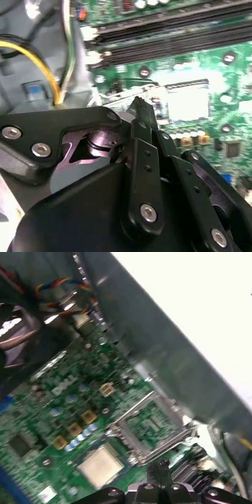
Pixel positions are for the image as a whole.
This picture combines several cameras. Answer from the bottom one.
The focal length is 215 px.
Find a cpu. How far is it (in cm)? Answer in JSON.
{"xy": [101, 466], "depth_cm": 20.4}
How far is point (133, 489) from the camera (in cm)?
10.8
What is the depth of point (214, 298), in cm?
7.8
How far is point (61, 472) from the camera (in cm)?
20.6
